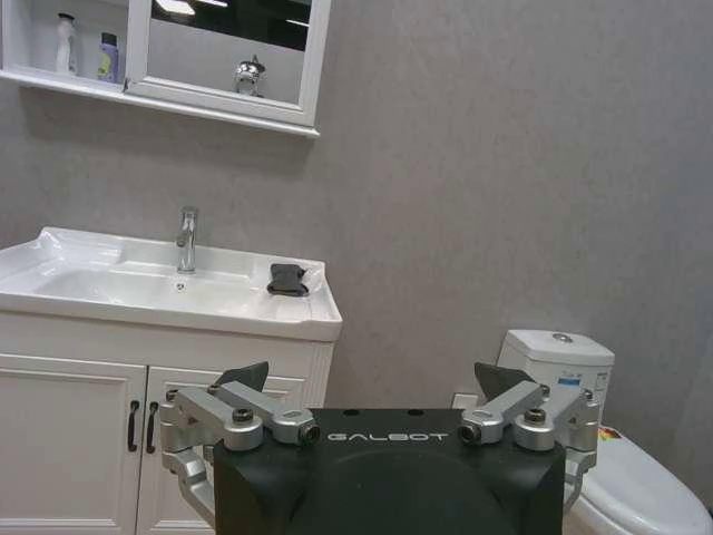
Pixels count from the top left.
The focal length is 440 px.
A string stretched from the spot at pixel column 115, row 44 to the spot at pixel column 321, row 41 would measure 20.5 in.
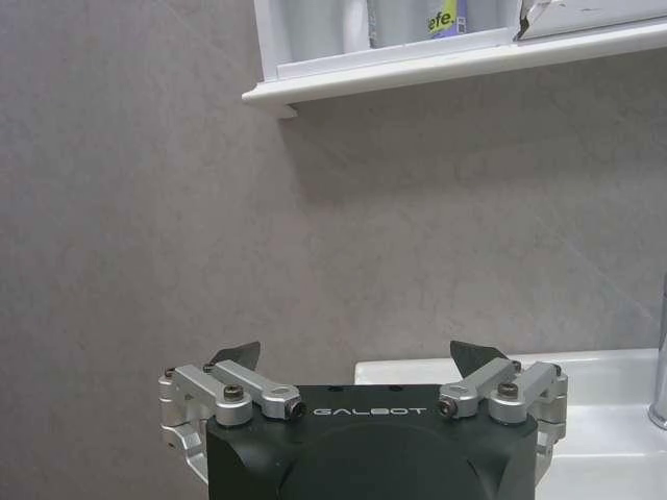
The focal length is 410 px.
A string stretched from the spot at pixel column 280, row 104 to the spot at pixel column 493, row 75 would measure 10.7 in.
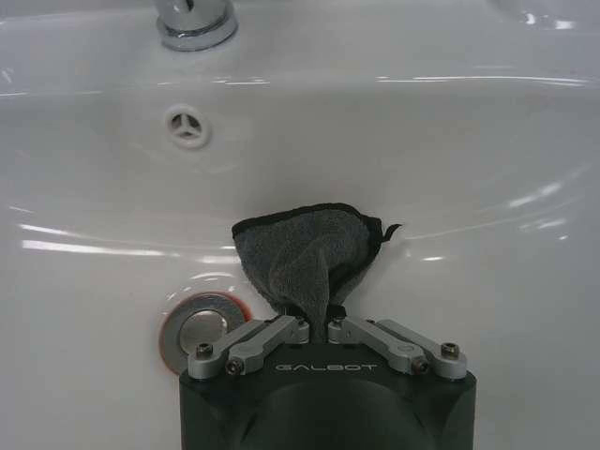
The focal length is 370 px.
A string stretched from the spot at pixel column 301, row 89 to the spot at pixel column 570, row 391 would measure 9.2 in.
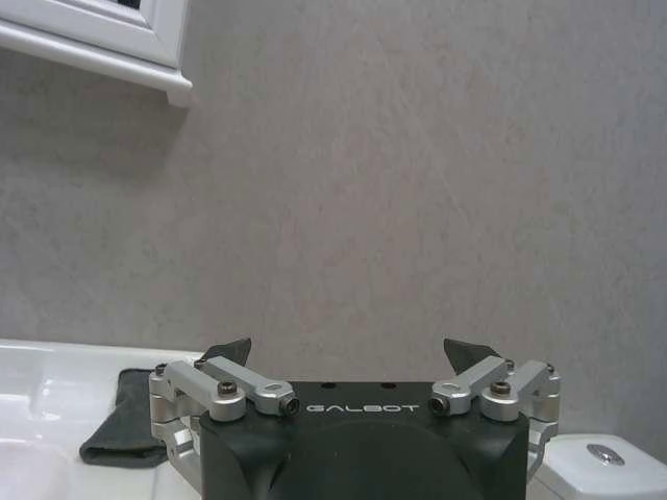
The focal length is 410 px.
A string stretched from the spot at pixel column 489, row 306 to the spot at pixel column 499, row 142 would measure 12.4 in.
